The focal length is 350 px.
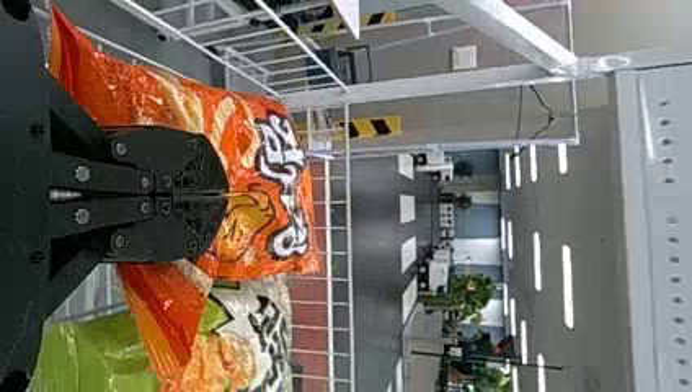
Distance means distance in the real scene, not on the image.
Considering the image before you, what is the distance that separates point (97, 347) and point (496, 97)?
2.00 metres

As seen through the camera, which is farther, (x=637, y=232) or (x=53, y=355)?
(x=637, y=232)

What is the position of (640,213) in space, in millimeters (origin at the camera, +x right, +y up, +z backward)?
(248, -16, -294)

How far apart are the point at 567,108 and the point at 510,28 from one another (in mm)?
1855

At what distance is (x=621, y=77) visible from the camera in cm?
30.2

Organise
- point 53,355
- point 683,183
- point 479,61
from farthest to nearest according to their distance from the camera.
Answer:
point 479,61 → point 683,183 → point 53,355

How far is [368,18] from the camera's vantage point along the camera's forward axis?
2.10 meters

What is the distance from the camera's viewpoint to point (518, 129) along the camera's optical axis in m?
1.81

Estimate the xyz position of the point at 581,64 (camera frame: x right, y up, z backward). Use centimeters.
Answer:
(20.7, 11.4, -30.7)

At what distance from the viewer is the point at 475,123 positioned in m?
1.88

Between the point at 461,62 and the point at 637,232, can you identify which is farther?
the point at 461,62

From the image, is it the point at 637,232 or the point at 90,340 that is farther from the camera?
the point at 637,232

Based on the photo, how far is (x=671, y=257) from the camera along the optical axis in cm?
28.7

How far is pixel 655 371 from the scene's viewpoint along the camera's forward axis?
28.6cm

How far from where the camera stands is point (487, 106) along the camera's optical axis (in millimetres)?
1868

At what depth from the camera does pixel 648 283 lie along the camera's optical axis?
0.29 m

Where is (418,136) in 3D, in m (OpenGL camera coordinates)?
(0.407, 0.327, -1.989)

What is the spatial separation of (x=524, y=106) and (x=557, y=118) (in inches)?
6.53

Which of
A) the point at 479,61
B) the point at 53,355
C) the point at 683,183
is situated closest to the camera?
the point at 53,355

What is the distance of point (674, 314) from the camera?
0.933ft

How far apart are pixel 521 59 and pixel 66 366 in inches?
83.16

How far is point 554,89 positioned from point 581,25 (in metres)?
0.35

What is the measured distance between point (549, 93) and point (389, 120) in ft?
2.71
